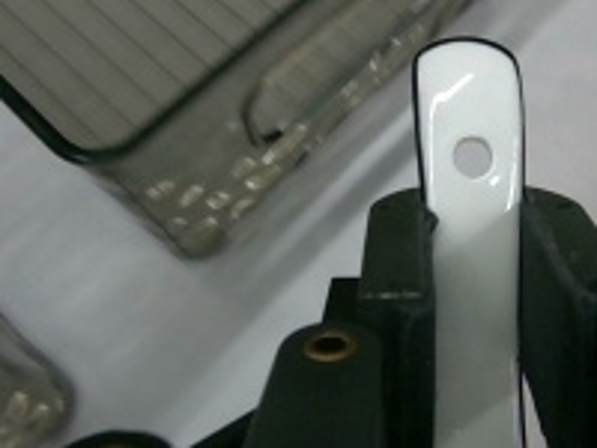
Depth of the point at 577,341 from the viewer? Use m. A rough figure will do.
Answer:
The depth is 0.07 m.
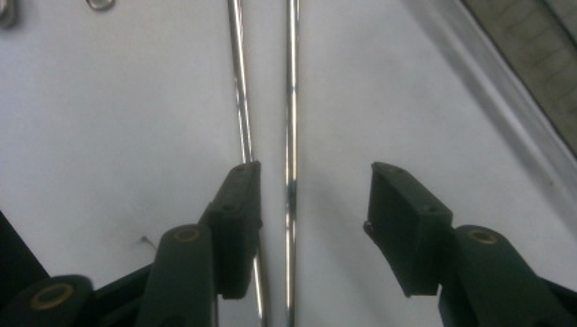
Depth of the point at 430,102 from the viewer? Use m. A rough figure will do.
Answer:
The depth is 0.15 m.
